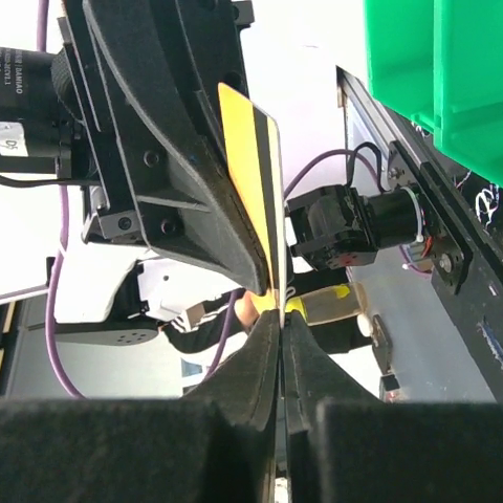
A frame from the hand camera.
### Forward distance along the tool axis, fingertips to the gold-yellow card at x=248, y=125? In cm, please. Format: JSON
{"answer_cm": 3.8}

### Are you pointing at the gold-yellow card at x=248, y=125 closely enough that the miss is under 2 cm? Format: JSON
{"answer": false}

